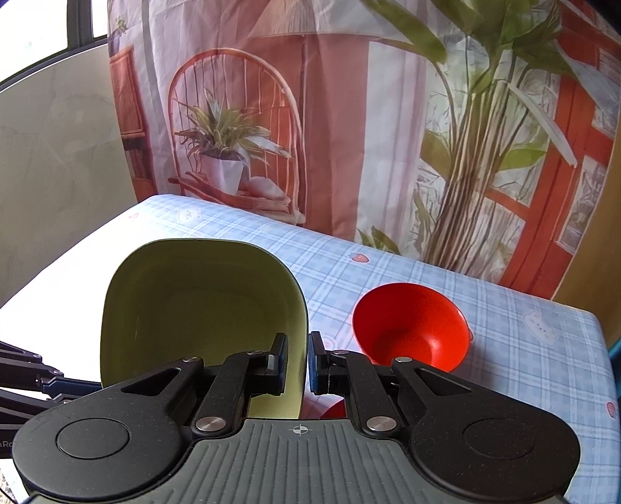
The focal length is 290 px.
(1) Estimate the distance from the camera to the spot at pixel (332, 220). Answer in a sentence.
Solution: The camera is 22.7 inches from the spot at pixel (332, 220).
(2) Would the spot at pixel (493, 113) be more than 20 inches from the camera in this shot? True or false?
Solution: False
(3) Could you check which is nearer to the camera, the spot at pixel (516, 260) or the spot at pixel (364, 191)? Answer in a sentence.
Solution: It looks like the spot at pixel (516, 260) is nearer.
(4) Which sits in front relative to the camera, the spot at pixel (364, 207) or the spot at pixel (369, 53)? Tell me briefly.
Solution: The spot at pixel (369, 53).
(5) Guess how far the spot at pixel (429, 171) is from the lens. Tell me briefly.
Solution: Approximately 16.0 inches.
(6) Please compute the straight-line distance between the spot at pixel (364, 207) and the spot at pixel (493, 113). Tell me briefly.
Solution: Looks like 11.4 inches.
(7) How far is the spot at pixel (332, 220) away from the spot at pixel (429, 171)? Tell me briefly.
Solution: approx 8.9 inches
